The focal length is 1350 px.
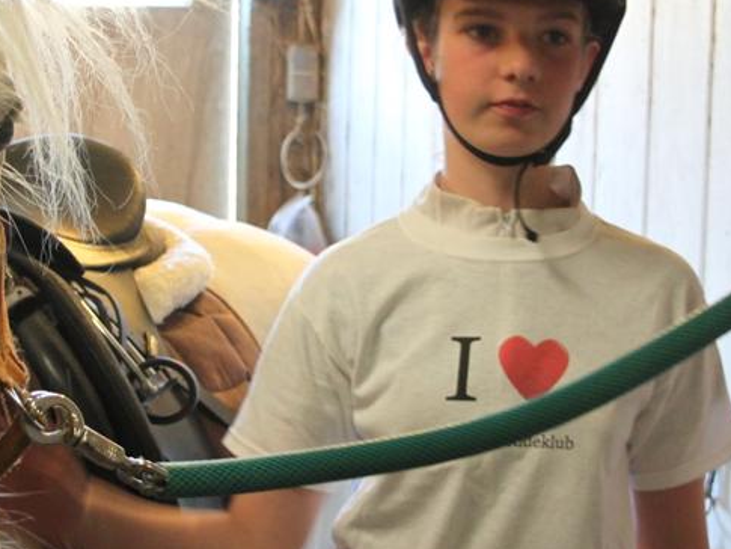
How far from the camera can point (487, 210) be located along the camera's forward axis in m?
1.03

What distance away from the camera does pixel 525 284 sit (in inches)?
39.5

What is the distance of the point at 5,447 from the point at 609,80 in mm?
1469

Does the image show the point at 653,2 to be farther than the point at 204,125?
No

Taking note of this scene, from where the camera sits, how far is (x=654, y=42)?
2010 mm

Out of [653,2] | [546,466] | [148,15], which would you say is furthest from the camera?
[148,15]

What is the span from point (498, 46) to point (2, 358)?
448 millimetres

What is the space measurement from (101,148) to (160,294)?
0.21 metres

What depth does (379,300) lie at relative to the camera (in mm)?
1012

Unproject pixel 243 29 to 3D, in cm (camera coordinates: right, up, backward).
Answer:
(-31, 62, -340)

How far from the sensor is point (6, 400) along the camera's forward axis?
87 cm

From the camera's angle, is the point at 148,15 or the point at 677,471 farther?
the point at 148,15

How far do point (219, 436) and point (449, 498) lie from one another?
0.70 meters

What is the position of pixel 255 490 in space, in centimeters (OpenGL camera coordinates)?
(-7, -14, -86)

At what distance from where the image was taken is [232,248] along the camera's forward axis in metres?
2.20

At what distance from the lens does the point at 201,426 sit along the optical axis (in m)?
1.62

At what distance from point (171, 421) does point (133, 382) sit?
66 mm

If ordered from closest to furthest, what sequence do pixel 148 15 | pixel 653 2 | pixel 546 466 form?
pixel 546 466 → pixel 653 2 → pixel 148 15

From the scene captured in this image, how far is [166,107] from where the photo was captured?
11.2 feet

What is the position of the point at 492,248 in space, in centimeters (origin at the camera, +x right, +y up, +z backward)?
(10, 2, -102)

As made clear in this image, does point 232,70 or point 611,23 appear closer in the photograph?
point 611,23

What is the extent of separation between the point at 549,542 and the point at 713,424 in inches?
6.1

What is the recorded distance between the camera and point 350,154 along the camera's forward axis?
3.24 metres
